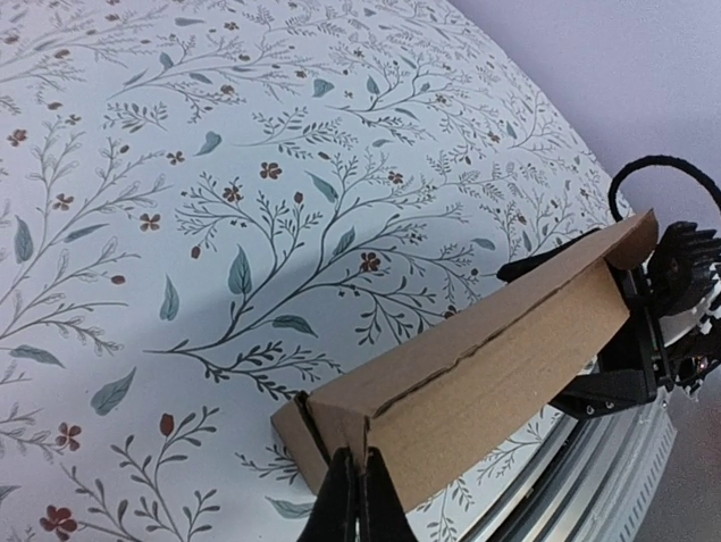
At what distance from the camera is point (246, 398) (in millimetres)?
193

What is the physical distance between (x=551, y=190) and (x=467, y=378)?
1.198 ft

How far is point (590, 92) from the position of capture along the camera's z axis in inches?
21.53

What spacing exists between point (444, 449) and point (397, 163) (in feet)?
0.824

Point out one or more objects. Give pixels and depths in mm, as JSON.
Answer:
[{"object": "paper box", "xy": [496, 351], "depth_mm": 143}]

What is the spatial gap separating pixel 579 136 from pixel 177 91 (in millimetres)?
595

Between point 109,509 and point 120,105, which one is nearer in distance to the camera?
point 109,509

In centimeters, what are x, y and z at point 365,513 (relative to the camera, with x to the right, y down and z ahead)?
(0.1, 4.8, 6.6)

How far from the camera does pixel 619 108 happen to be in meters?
0.519

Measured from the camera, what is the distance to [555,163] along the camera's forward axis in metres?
0.460

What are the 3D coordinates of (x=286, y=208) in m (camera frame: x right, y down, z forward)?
(-0.050, -0.042, 0.256)

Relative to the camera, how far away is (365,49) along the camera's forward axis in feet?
1.294

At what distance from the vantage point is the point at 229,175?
9.81 inches

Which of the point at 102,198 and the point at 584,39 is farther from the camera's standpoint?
the point at 584,39

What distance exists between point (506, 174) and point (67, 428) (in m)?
0.431

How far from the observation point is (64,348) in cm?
16.1

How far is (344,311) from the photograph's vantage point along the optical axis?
0.785 feet

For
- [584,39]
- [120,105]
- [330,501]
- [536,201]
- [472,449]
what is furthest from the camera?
[584,39]
